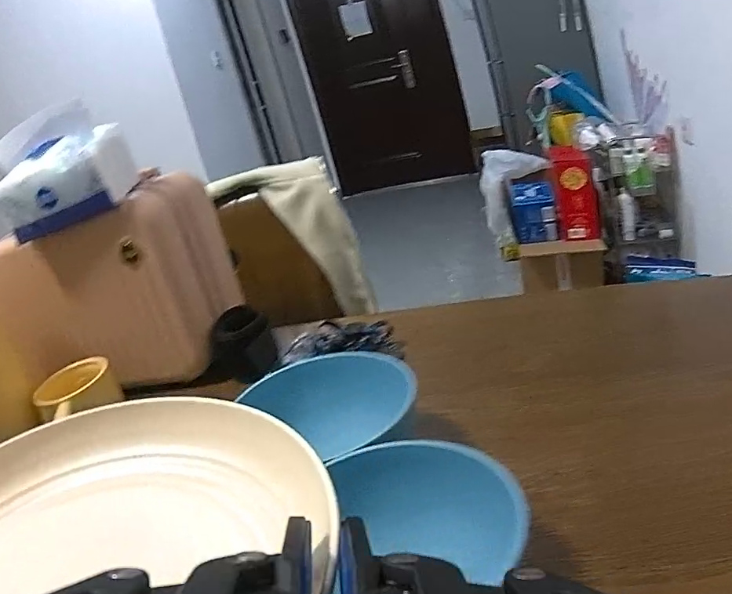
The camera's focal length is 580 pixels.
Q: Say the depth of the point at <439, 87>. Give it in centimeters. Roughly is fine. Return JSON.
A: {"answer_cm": 466}
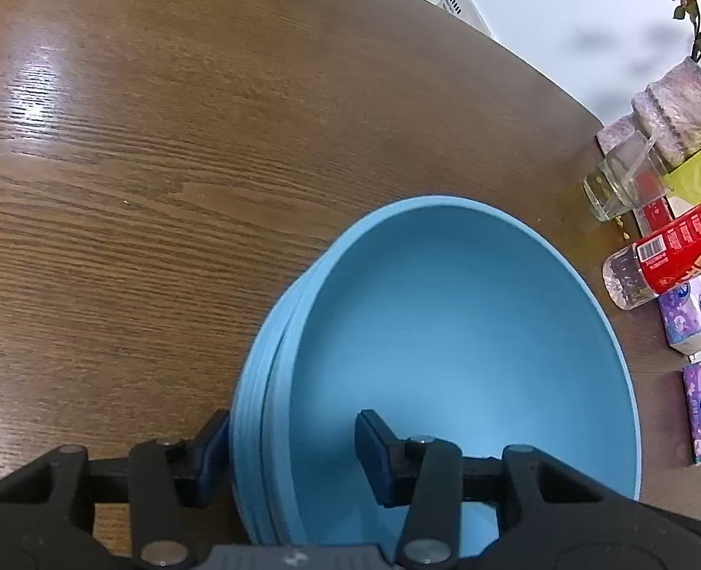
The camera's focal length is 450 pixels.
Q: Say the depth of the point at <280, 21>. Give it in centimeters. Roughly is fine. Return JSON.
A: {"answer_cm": 34}
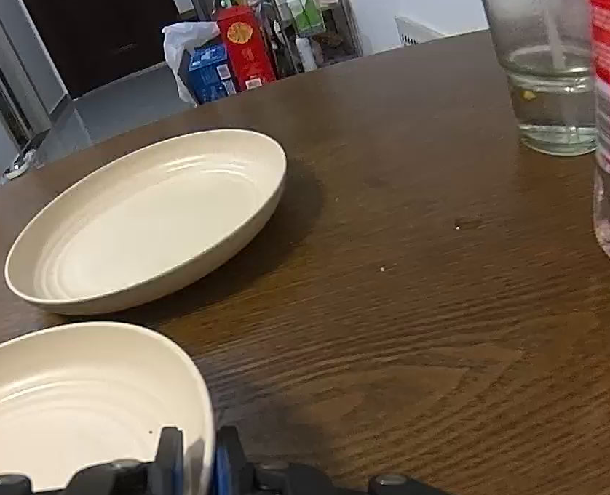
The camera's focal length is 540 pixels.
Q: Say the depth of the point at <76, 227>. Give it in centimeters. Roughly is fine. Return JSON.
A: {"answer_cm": 39}
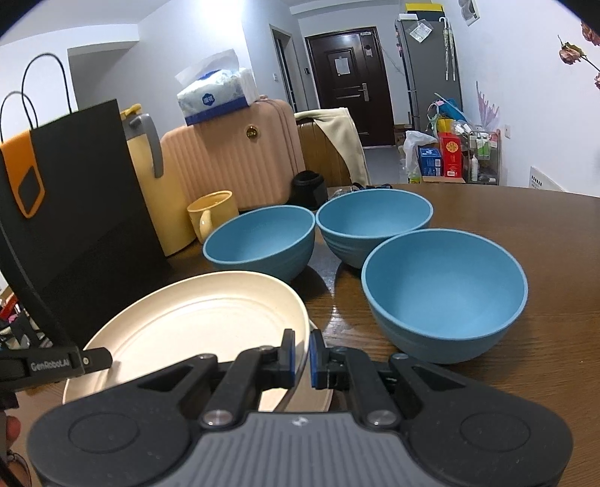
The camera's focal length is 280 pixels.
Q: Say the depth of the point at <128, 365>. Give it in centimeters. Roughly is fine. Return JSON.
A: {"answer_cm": 19}
